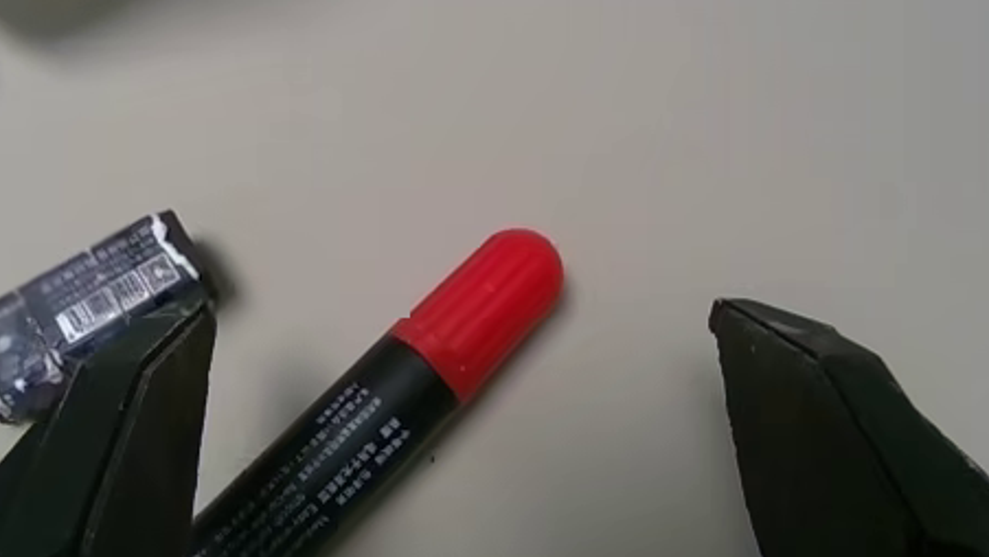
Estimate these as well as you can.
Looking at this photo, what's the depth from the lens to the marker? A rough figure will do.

0.14m

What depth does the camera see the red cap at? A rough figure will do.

0.14m

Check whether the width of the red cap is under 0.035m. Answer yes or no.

Yes

